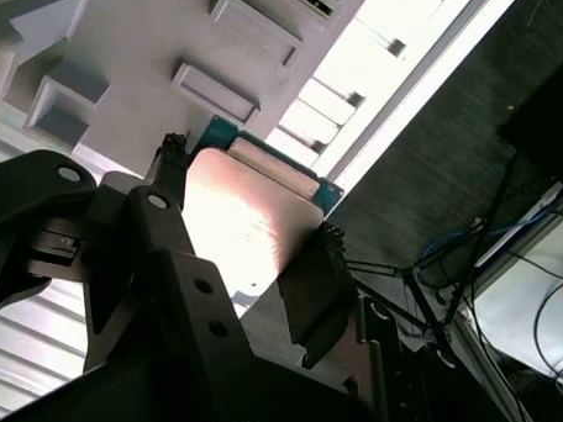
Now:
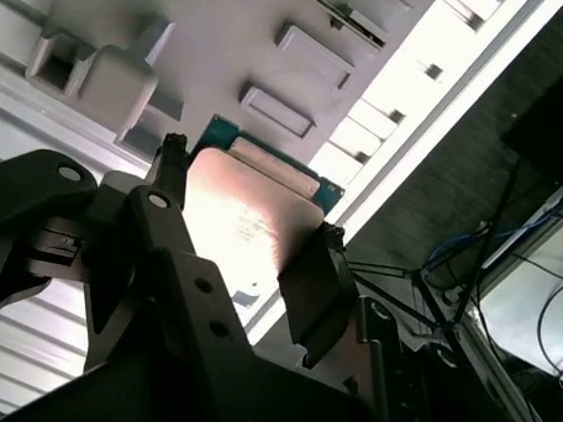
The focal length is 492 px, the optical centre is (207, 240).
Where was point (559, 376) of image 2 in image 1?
[556, 378]
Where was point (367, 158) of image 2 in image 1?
[323, 147]
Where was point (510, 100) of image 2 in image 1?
[504, 90]
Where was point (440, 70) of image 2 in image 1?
[403, 46]
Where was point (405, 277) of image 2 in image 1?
[396, 275]
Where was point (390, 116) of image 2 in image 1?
[348, 99]
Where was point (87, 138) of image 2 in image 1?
[6, 125]
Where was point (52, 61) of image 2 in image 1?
out of view
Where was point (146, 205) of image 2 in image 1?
on the gripper
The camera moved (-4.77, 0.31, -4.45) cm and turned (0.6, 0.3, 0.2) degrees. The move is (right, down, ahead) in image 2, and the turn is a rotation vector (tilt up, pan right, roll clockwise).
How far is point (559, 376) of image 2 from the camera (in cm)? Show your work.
Match in image 1: (556, 378)
Lens distortion: too large to triangulate
Depth by eye ≈ 150.1 cm
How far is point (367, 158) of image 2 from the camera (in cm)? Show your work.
Match in image 1: (323, 147)
Lens distortion: small
Corrected for the turn = (323, 147) rotated by (-0.6, -0.3, -0.2) degrees = (320, 152)
Parallax in x = 320 - 367 = -47 px
Pixels from centre = 320 - 207 = 113 px
Depth = (focal length * move right - pixels from centre * move ahead) / parallax = (492 * (-4.77) - 113 * (-4.45)) / (-47) = (-2346.84 - (-502.85)) / (-47) = -1843.99 / (-47) = 39.2 cm
